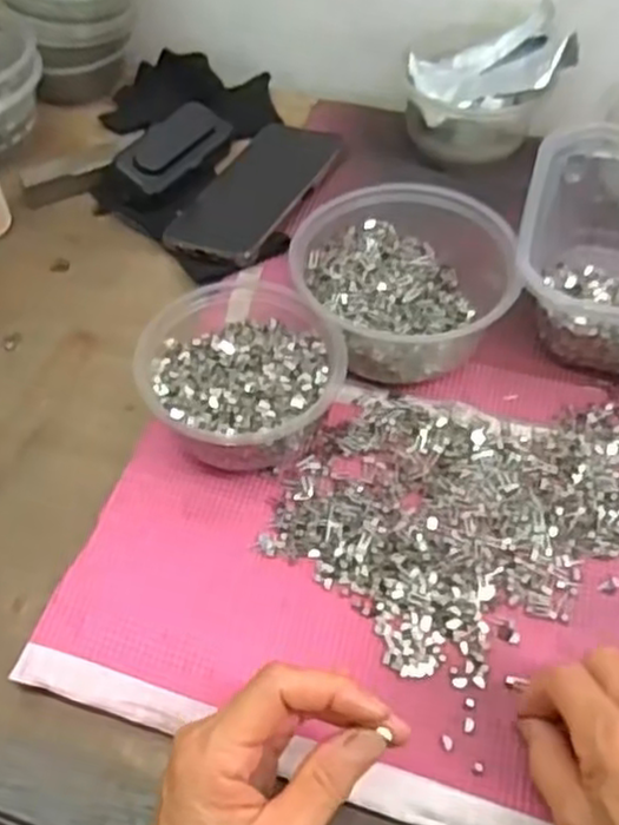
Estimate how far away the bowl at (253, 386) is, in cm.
49.0
